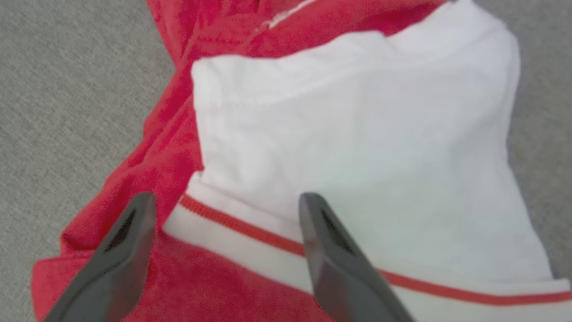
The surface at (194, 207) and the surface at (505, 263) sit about four inches from each other.
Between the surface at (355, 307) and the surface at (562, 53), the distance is seven inches.
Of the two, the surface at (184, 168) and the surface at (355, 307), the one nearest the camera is the surface at (355, 307).
